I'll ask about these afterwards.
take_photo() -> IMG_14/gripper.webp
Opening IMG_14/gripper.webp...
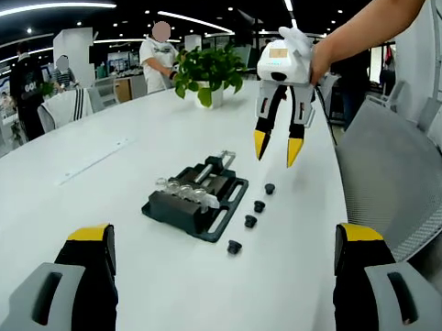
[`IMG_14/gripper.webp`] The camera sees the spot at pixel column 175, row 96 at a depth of 1.207 metres.
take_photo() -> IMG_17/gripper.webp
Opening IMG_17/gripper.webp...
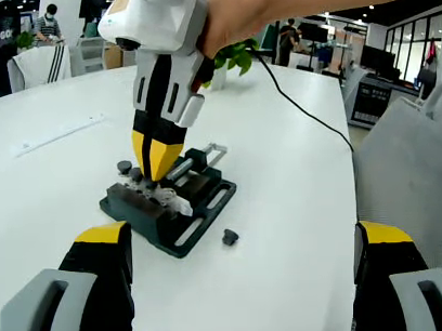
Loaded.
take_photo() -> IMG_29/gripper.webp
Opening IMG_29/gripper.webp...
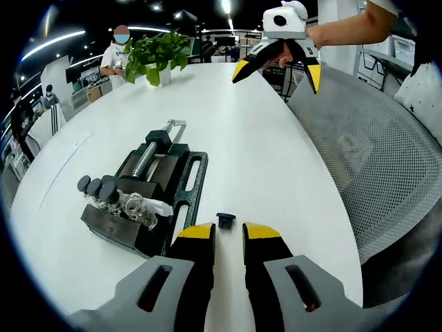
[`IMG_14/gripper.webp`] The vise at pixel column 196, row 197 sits 0.264 metres from the camera.
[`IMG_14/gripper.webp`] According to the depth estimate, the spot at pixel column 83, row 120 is 0.850 metres from the camera.
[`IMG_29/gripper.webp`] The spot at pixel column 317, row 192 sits 0.160 metres from the camera.
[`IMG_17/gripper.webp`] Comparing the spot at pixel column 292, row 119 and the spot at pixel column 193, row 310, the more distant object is the spot at pixel column 292, row 119.
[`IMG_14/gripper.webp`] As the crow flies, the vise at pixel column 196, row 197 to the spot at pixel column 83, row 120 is 0.972 metres.
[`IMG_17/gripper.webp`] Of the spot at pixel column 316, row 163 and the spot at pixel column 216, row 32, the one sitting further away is the spot at pixel column 316, row 163.
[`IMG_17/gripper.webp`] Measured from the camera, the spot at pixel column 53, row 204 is 0.260 metres away.
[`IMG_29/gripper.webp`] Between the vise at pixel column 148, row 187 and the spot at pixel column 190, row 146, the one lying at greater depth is the spot at pixel column 190, row 146.
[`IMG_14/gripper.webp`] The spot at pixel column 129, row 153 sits 0.491 metres from the camera.
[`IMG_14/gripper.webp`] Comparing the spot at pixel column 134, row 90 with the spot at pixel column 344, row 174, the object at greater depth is the spot at pixel column 134, row 90.
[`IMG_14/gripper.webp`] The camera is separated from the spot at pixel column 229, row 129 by 0.628 metres.
